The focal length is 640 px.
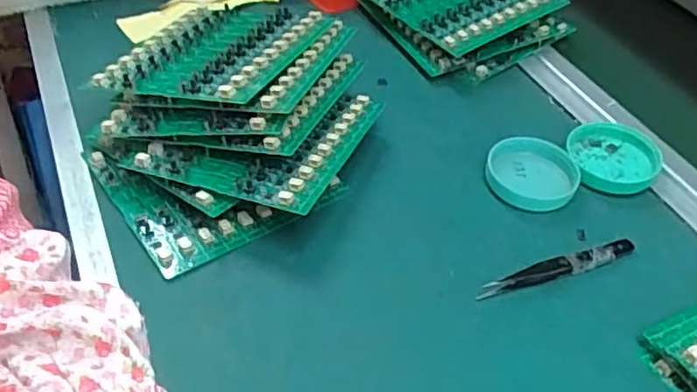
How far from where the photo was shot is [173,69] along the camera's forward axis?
44.5 centimetres

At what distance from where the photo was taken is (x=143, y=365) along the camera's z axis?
270 millimetres

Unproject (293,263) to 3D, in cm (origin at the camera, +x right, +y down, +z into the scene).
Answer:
(-3.5, 4.3, 40.7)

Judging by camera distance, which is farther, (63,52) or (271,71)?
(63,52)

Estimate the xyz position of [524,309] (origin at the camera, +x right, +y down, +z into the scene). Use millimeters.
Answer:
(106, 68, 387)

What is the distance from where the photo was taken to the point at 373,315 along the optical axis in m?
0.38

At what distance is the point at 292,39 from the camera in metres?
0.47

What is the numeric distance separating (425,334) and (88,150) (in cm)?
27.3

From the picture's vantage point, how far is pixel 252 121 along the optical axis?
40.4 centimetres

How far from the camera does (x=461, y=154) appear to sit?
1.598ft

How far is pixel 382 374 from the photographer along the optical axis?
0.35 meters

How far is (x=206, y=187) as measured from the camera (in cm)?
40.5

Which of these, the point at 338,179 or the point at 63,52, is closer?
the point at 338,179

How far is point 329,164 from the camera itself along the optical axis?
1.368 feet

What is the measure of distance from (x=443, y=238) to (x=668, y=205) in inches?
6.78

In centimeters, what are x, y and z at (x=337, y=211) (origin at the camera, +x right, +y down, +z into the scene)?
(-0.7, 1.0, 44.0)

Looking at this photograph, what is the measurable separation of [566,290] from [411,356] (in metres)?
0.11

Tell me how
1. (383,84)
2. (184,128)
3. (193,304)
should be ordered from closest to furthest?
(193,304), (184,128), (383,84)

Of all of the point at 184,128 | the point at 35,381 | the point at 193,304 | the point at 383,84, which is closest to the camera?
the point at 35,381

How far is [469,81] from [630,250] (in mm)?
207

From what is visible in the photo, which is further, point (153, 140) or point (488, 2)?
point (488, 2)

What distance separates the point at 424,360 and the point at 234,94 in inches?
7.78

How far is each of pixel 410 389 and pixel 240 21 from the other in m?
0.31
